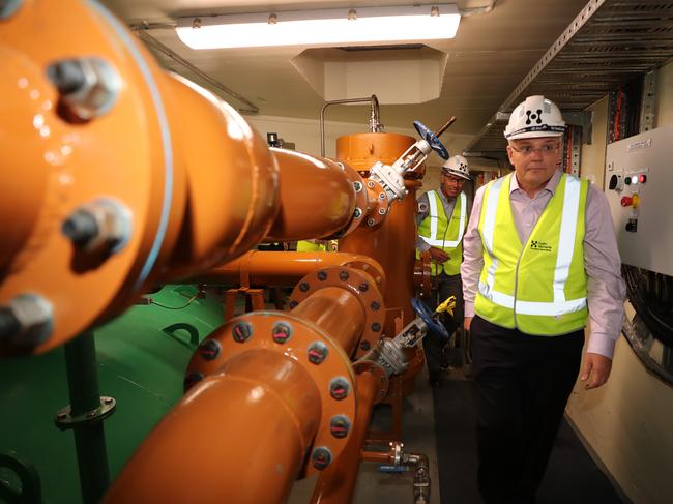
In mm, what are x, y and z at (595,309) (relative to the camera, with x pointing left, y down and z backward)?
(-924, 207, -1480)

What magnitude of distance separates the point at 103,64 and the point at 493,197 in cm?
166

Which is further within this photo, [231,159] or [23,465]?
[23,465]

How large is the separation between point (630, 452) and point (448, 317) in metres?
1.52

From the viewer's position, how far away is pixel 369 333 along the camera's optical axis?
1.27 metres

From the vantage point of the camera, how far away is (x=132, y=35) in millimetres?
285

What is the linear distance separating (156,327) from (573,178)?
196cm

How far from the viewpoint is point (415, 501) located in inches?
57.2

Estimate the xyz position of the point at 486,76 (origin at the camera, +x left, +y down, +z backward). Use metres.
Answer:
(-1.02, -1.20, -2.84)

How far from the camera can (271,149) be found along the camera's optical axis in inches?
24.5

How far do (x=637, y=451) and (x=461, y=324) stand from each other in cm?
180

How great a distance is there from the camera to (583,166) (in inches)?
99.4

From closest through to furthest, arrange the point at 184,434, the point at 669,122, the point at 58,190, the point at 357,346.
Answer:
the point at 58,190, the point at 184,434, the point at 357,346, the point at 669,122

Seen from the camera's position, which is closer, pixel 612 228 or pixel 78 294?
pixel 78 294

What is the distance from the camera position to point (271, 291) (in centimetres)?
348

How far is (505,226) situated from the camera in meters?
1.63

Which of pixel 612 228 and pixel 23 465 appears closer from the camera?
pixel 23 465

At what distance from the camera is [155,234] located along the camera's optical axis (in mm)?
272

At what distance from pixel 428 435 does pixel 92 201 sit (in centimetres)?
262

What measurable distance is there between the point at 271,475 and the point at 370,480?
188cm

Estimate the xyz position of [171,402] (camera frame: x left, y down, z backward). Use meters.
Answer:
(0.63, 0.58, -1.60)

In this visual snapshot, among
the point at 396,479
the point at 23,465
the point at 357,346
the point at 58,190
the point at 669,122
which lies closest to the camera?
the point at 58,190

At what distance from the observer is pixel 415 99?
10.9 ft
